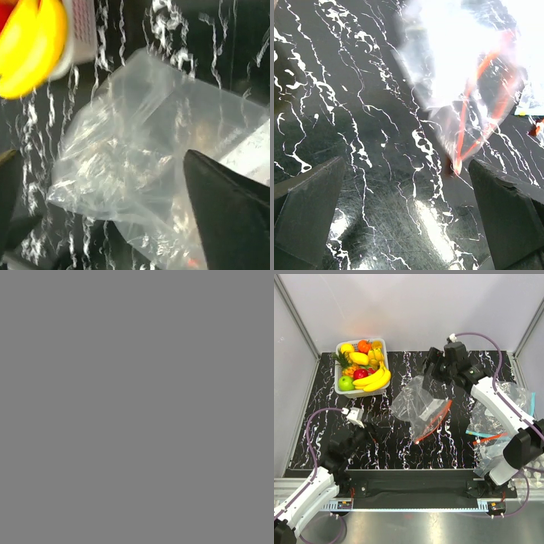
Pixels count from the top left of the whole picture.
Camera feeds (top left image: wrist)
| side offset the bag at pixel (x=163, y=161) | Right: 8.1 cm. |
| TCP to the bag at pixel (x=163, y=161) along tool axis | 13.9 cm. |
